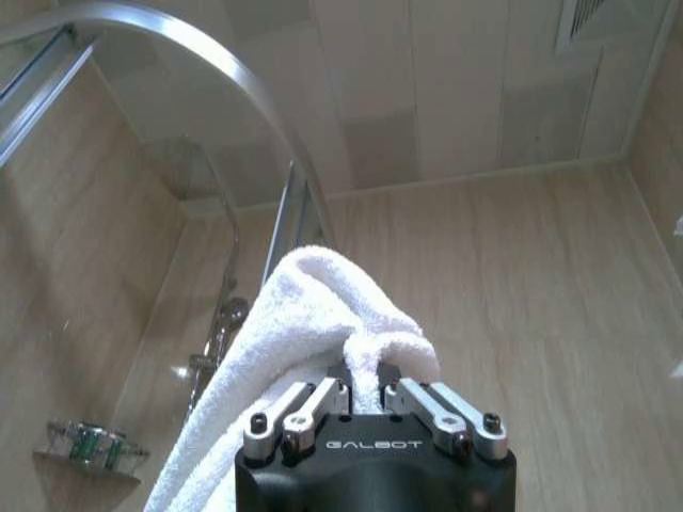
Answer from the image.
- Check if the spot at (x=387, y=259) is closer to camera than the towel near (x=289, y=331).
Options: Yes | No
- No
